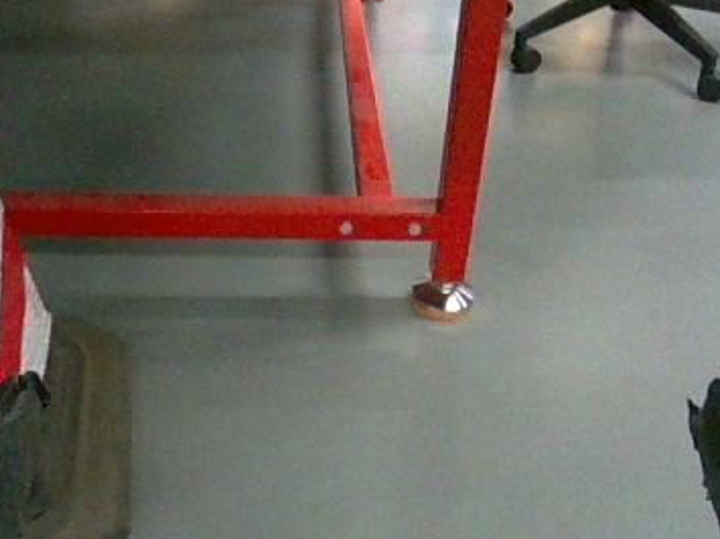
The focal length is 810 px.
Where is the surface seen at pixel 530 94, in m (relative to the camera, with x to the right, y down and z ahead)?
(0.338, -0.354, 1.634)

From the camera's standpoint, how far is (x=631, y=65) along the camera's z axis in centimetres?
178.7

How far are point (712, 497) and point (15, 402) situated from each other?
0.274ft

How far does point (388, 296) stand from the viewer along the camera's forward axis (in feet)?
3.485

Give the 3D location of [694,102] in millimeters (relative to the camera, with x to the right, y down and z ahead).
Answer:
(654, -332, 1627)

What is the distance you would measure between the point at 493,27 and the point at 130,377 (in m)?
0.551

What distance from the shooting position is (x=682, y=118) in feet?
5.146

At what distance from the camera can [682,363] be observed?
989 mm

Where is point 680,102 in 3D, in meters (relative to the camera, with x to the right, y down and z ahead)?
(0.626, -0.332, 1.624)

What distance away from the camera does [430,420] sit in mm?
896

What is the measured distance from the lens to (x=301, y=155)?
1370 millimetres

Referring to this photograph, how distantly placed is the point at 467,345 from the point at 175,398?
1.151ft

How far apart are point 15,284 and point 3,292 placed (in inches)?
1.34

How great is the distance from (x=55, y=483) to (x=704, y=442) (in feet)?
2.430

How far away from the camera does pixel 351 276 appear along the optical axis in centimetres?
109.5

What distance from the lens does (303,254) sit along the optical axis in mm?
1130

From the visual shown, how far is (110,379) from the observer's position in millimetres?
871
